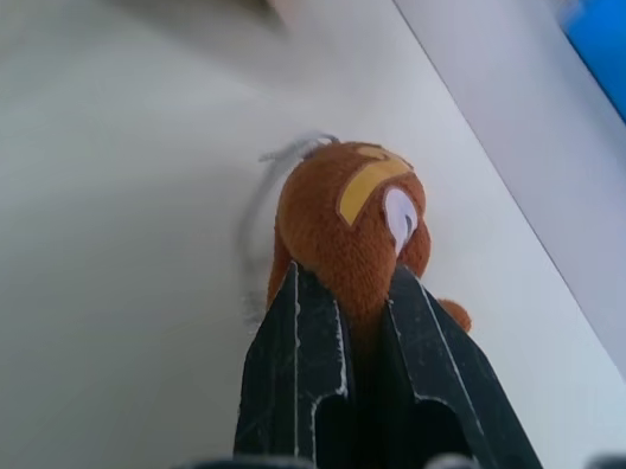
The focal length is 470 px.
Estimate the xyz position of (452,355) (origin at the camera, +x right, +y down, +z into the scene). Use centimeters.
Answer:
(1.9, 1.6, 6.4)

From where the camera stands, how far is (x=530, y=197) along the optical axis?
238mm

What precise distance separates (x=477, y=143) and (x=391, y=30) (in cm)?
6.8

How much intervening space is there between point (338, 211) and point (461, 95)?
0.186 metres

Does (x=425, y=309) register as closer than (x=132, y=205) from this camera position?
Yes

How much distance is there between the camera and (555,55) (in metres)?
0.333

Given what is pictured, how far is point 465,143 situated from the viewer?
220 mm

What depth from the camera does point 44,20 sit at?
123mm

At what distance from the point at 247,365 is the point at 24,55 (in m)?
0.106

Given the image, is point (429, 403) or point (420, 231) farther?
point (420, 231)

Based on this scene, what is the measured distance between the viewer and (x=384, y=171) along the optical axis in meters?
0.083

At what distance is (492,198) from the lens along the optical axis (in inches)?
8.61

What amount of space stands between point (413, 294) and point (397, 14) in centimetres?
19.9

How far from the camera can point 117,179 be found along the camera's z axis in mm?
119

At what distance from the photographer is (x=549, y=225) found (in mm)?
238

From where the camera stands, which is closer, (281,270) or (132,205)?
(281,270)

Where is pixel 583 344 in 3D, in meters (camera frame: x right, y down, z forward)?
(0.123, 0.050, 0.216)

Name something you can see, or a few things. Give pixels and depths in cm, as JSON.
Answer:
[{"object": "brown plush toy", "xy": [350, 214], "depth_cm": 7.5}]
